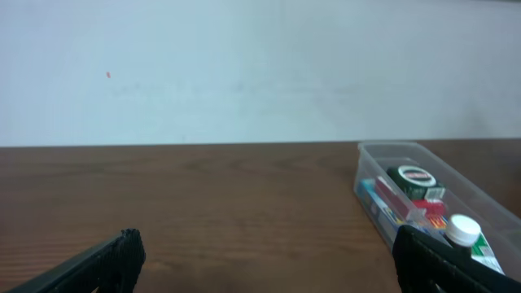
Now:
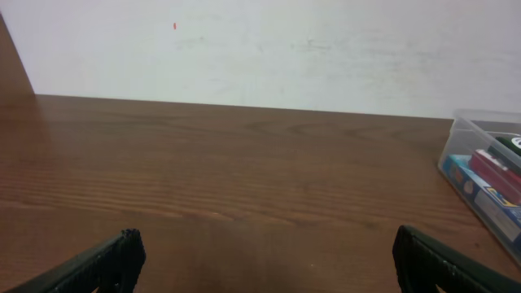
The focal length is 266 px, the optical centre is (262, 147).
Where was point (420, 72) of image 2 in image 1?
[338, 105]
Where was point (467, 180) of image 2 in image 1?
[372, 202]
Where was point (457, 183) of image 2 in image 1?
[366, 205]
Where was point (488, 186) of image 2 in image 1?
[386, 207]
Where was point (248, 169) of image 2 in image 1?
[188, 213]
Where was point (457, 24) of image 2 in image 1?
[361, 65]
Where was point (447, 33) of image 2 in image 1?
[354, 73]
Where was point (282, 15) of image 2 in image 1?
[212, 63]
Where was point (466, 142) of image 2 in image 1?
[369, 171]
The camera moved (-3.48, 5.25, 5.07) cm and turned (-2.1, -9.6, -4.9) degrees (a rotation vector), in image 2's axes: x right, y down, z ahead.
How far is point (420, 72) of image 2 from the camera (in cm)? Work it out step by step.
In image 1: (338, 105)
Lens distortion: small
Corrected for the turn = (338, 105) rotated by (2.1, 9.6, 4.9) degrees = (394, 101)
Shift in y = 101 - 72 = 29 px
Pixels from centre = 101 - 147 = -46 px
Depth = (focal length * move down - pixels from centre * move ahead) / shift = (266 * 5.25 - (-46) * 5.07) / 29 = (1396.5 - (-233.22)) / 29 = 1629.72 / 29 = 56.2 cm
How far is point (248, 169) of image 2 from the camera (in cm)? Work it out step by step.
In image 1: (188, 213)
Lens distortion: small
Corrected for the turn = (188, 213) rotated by (2.1, 9.6, 4.9) degrees = (230, 196)
Shift in y = 196 - 169 = 27 px
Pixels from centre = 196 - 147 = 49 px
Depth = (focal length * move down - pixels from centre * move ahead) / shift = (266 * 5.25 - 49 * 5.07) / 27 = (1396.5 - 248.43) / 27 = 1148.07 / 27 = 42.5 cm
